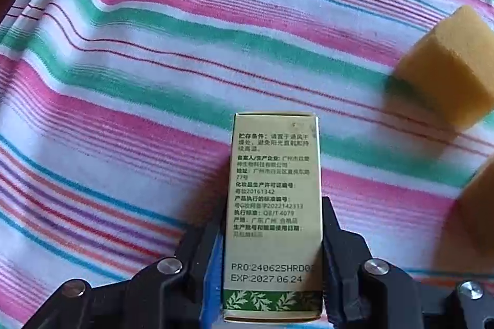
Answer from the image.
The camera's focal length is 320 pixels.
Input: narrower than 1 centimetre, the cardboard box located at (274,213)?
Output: no
